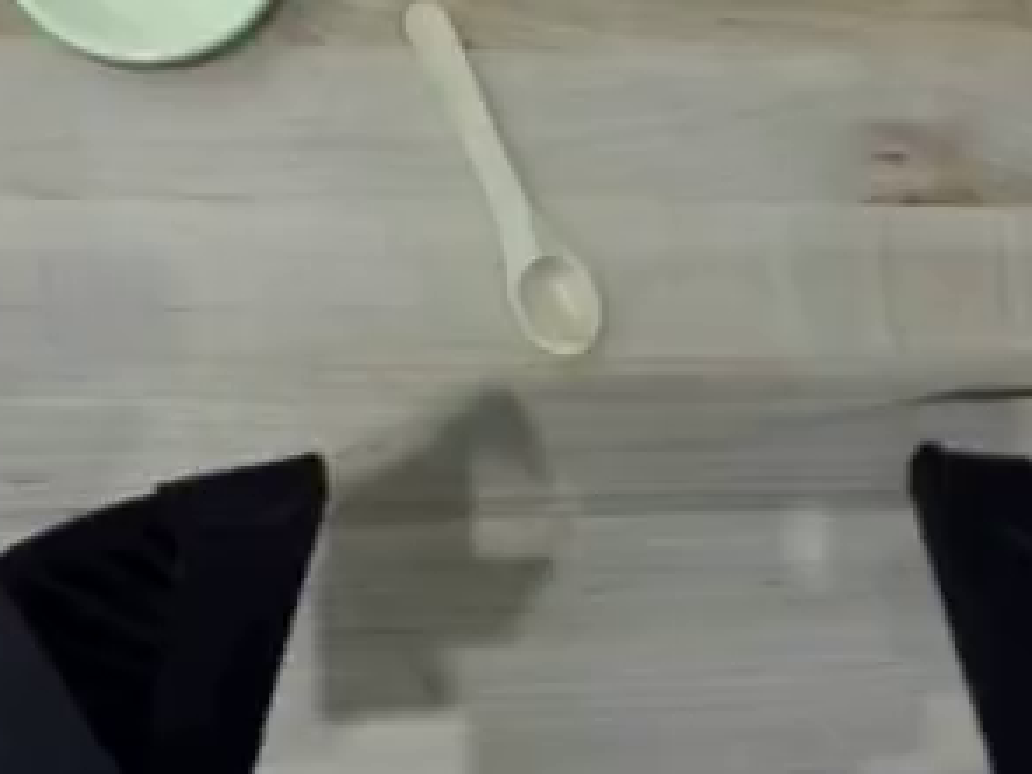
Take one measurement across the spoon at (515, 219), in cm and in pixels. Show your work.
Real size ~ 11.0 cm
Edges: (410, 9), (581, 350)
Size in pixels = sqrt((581 - 410)**2 + (350 - 9)**2) = 381 px
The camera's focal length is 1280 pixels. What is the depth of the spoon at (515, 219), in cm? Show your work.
Distance from the camera = focal length * real size / size in pixels = 1280 * 11.0 / 381 = 37.0 cm
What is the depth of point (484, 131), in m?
0.365
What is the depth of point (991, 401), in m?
0.387
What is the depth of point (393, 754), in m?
0.351
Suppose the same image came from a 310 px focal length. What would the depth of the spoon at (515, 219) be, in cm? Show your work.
Distance from the camera = focal length * real size / size in pixels = 310 * 11.0 / 381 = 9.0 cm
